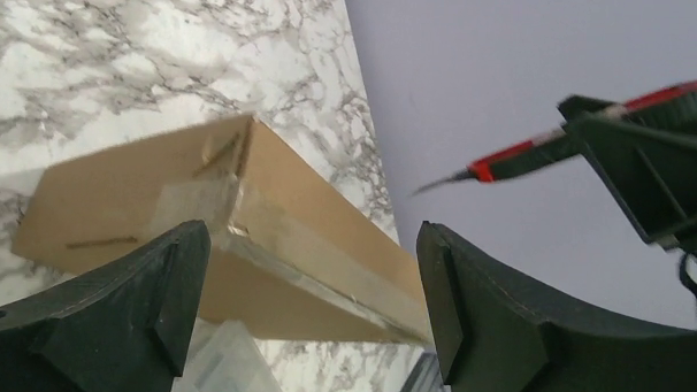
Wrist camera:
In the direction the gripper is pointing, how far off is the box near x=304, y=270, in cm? 2.9 cm
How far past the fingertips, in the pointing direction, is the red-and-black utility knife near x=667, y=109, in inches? 4.4 in
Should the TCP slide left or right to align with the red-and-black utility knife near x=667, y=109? right
